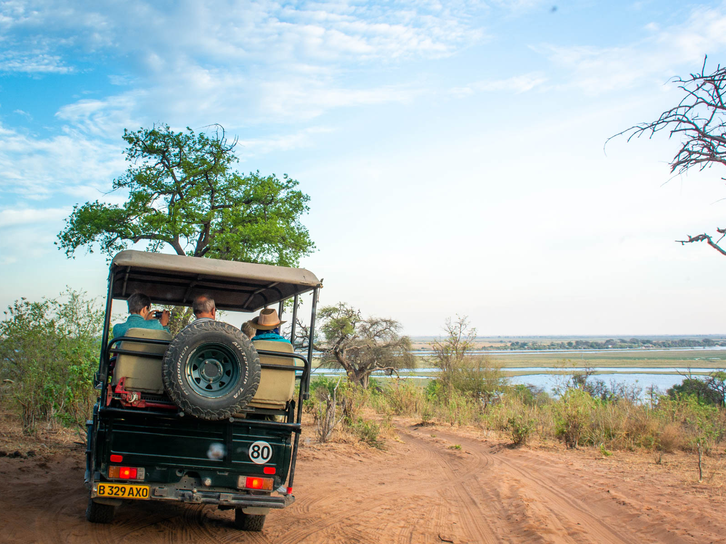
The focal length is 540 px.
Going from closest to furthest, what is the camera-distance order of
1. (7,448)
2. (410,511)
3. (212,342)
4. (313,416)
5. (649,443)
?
(212,342) < (410,511) < (7,448) < (649,443) < (313,416)

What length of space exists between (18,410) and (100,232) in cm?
709

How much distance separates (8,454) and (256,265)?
544 centimetres

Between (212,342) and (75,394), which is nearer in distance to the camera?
(212,342)

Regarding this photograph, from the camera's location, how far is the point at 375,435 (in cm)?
1146

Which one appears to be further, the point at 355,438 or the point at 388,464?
the point at 355,438

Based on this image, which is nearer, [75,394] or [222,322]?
[222,322]

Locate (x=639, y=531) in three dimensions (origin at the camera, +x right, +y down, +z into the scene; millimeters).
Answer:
(2876, 2706, 5599)

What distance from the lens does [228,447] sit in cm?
472

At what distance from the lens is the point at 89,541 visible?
14.8ft

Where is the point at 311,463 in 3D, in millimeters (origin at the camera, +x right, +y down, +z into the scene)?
(-890, 3283, 9284)

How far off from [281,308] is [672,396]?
2036 centimetres

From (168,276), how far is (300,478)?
3608mm

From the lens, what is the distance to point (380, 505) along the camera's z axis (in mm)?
6517

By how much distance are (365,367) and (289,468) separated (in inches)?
1050

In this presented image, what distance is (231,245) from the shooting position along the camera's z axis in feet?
49.3

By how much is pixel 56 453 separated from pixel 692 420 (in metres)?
12.5

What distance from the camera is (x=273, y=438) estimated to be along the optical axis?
488 cm

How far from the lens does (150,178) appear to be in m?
16.4

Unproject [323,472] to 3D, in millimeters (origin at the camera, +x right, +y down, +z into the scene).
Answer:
(-630, 3213, 8695)

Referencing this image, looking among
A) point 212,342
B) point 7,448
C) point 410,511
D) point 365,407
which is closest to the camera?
point 212,342

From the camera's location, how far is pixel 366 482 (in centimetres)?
802

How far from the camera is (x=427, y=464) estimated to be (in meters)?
9.96
